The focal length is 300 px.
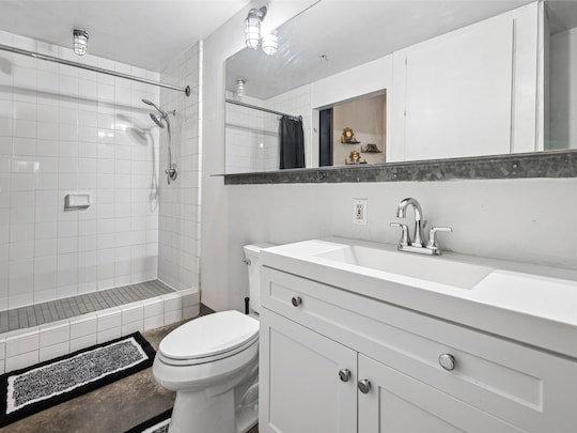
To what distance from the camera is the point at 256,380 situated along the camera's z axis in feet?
4.96

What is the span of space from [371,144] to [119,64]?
2.67m

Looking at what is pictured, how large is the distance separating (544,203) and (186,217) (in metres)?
2.36

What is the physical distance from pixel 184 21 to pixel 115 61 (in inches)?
43.1

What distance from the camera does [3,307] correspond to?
7.68 feet

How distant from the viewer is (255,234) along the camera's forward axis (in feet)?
6.06

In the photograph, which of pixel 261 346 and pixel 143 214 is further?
pixel 143 214

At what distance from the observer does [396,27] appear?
1.18m

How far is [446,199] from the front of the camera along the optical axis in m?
1.02

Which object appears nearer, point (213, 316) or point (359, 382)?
point (359, 382)

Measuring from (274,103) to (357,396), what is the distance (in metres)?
1.50

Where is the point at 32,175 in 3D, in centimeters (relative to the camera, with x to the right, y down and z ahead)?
(-201, -32, 244)

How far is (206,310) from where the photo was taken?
2.34 metres

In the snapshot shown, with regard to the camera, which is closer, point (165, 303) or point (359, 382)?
point (359, 382)

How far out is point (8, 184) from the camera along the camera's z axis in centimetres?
234

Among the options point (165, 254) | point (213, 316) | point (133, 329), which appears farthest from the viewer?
point (165, 254)

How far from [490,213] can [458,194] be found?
0.11 meters

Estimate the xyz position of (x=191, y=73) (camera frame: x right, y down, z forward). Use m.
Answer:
(-0.78, -1.16, 2.45)

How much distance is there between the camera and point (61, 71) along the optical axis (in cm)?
253

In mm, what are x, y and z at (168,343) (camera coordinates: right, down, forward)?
(-497, 529, 1265)

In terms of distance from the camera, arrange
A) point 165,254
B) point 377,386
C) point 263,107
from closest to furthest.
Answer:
point 377,386
point 263,107
point 165,254

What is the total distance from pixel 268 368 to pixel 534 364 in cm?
81

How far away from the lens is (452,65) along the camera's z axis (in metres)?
1.02
